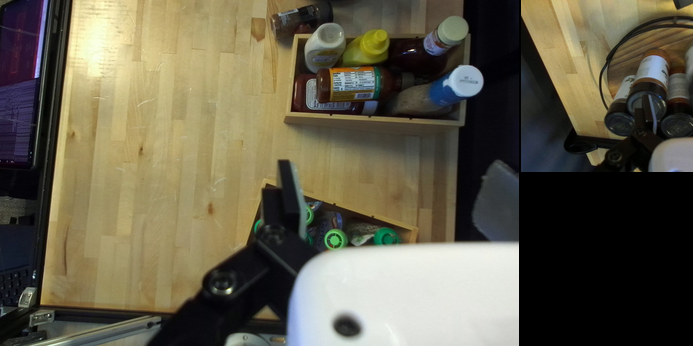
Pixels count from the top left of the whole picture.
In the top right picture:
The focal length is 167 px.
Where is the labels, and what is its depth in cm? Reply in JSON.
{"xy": [651, 69], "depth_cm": 20.8}
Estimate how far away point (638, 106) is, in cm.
18.2
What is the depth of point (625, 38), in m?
0.253
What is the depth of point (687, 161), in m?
0.070
